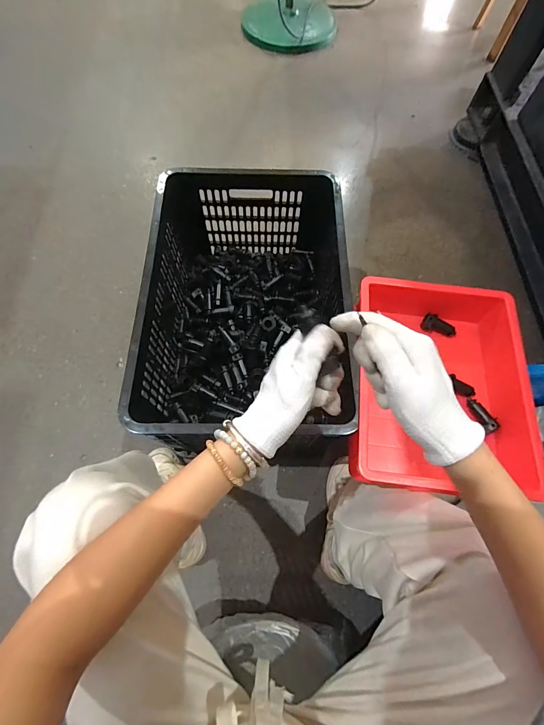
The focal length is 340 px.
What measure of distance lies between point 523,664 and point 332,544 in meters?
0.384

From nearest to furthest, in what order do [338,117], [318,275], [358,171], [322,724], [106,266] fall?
[322,724] < [318,275] < [106,266] < [358,171] < [338,117]

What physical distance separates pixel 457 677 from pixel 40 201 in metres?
1.361

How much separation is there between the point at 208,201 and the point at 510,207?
35.67 inches

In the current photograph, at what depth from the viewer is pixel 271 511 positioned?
0.729 metres

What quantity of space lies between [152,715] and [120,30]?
2.114 metres

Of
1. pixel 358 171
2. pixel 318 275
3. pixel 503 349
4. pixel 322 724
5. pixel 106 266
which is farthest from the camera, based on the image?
pixel 358 171

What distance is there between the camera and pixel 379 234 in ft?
3.369

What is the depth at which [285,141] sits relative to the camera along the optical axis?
44.93 inches

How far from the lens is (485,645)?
0.940 feet

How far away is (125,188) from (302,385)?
3.507 ft

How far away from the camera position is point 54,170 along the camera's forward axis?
1.080m

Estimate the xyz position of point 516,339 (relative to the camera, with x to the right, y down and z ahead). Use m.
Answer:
(0.395, -0.037, 0.542)

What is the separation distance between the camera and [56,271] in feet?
3.067

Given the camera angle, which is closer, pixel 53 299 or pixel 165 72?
pixel 53 299

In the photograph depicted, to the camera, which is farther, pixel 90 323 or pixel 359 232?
pixel 359 232

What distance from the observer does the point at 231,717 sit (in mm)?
336

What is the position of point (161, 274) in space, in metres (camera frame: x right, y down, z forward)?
(-0.213, -0.170, 0.650)

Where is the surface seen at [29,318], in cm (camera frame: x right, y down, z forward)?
(-63.4, -11.5, 87.8)

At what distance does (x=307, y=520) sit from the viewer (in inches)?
28.77

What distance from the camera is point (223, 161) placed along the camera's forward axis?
1157 mm

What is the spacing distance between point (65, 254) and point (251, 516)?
34.21 inches

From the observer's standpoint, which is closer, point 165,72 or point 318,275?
point 318,275
